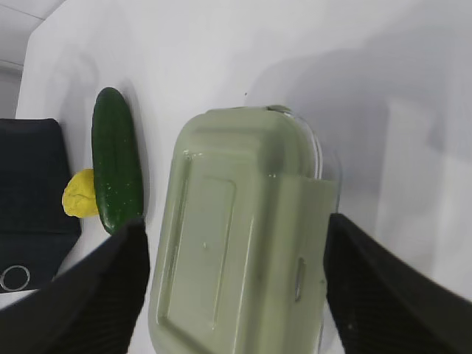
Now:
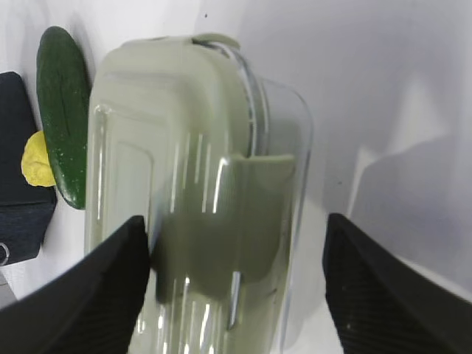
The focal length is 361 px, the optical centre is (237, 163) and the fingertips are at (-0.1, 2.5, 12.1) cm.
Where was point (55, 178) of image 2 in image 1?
[99, 208]
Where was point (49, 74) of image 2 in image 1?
[104, 124]
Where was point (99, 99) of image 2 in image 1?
[187, 146]
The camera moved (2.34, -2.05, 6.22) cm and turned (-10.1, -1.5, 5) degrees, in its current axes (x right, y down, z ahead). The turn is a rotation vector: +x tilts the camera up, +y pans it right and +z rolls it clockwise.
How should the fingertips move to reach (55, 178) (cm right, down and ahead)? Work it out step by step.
Match in image 1: (99, 208)
Lens distortion: small
Without the rotation = (99, 208) rotated by (10.1, 1.5, -5) degrees = (113, 155)
Parallax in x = 113 - 55 = 58 px
Pixels from centre = 113 - 237 = -124 px
Depth = (focal length * move right - pixels from centre * move ahead) / parallax = (361 * 2.34 - (-124) * 6.22) / 58 = (844.74 - (-771.28)) / 58 = 1616.02 / 58 = 27.9 cm
Right of the camera ≈ -13.9 cm
Down from the camera ≈ 1.2 cm
Offset = (right, down, depth) - fingertips = (-13.9, 1.2, 27.9) - (-0.1, 2.5, 12.1) = (-13.8, -1.3, 15.8) cm
Between the fingers? no
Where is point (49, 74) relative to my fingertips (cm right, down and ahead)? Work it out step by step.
Match in image 1: (104, 124)
Lens distortion: small
Without the rotation = (104, 124) rotated by (10.1, 1.5, -5) degrees = (105, 70)
Parallax in x = 105 - 49 = 56 px
Pixels from centre = 105 - 237 = -132 px
Depth = (focal length * move right - pixels from centre * move ahead) / parallax = (361 * 2.34 - (-132) * 6.22) / 56 = (844.74 - (-821.04)) / 56 = 1665.78 / 56 = 29.7 cm
Right of the camera ≈ -15.2 cm
Down from the camera ≈ -7.3 cm
Offset = (right, down, depth) - fingertips = (-15.2, -7.3, 29.7) - (-0.1, 2.5, 12.1) = (-15.1, -9.8, 17.6) cm
Between the fingers? no
